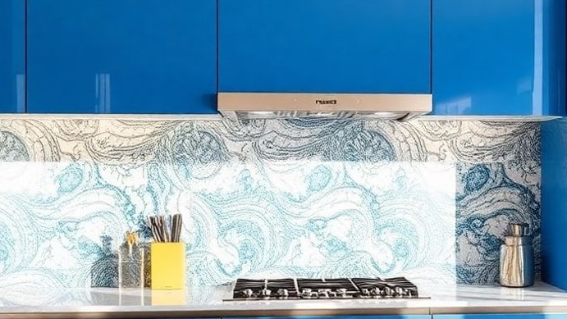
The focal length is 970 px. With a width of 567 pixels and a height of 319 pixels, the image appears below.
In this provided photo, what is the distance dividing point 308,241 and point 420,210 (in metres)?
0.48

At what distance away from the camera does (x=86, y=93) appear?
3.56m

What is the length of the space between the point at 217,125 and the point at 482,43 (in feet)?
3.63

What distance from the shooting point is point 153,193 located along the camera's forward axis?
3.95 m

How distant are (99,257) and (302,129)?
0.97 metres

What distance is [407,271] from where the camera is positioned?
3.98 meters

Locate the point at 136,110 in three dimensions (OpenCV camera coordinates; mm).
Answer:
(-536, -179, 3579)

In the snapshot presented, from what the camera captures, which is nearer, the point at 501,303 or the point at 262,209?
the point at 501,303

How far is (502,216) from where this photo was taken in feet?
13.1

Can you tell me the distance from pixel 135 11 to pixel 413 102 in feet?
3.50

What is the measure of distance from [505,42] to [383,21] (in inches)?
18.2

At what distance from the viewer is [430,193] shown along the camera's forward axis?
13.1 ft

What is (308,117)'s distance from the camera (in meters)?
3.97

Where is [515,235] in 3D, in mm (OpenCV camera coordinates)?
(908, 298, 3767)

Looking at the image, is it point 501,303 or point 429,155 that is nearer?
point 501,303

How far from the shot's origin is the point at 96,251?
392 cm

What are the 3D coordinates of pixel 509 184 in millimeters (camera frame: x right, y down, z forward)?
(933, 102, 3992)

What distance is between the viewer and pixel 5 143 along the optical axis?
12.8 ft

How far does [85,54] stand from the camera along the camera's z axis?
3.57m

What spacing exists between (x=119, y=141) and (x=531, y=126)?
66.4 inches
